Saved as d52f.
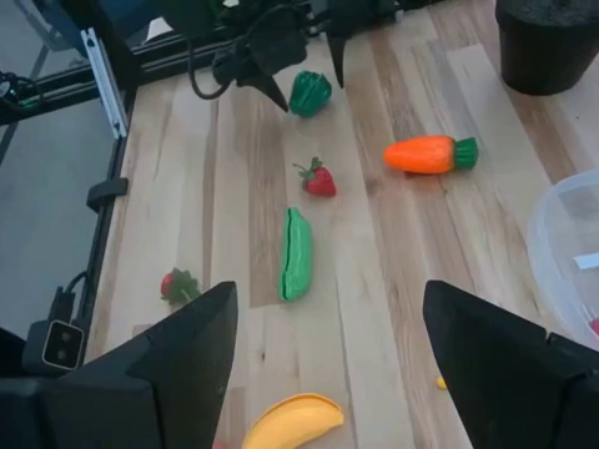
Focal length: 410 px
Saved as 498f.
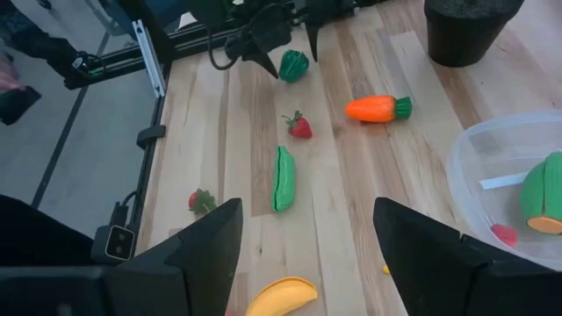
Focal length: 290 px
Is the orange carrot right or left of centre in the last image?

right

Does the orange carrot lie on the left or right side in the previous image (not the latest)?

right

